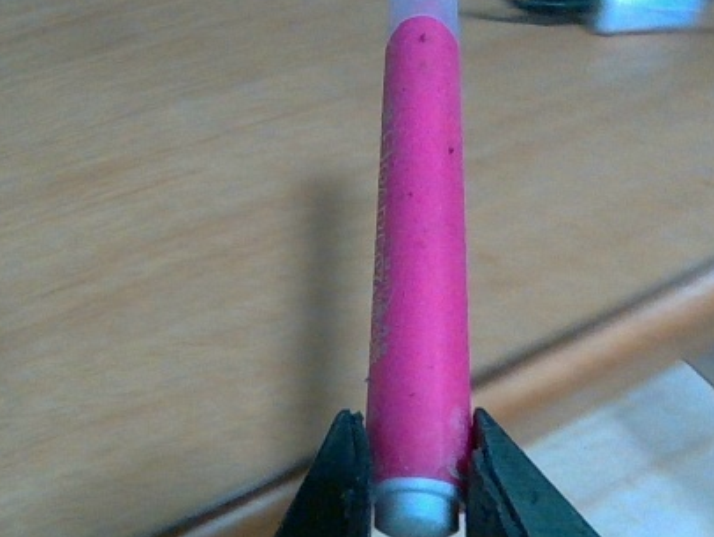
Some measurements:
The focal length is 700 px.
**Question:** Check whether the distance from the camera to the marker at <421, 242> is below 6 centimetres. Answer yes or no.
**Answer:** no

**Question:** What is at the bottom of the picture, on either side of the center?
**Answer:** Those are the dark fingers of your gripper.

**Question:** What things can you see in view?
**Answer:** A pink pen-like object, dark gripper fingers, a wooden surface, a pale tiled floor, and a blurry dark and whitish item

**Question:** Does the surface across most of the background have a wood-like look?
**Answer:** Yes, it is light brown with a visible wood-like grain.

